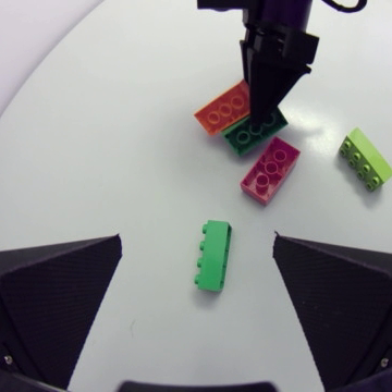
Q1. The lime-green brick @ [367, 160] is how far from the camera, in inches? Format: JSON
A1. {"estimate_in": 7.9}

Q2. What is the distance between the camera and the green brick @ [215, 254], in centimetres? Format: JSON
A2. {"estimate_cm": 21.0}

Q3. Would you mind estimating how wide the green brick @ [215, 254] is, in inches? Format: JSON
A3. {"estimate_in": 0.9}

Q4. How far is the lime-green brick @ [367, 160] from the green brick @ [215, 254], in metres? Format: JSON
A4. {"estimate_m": 0.174}

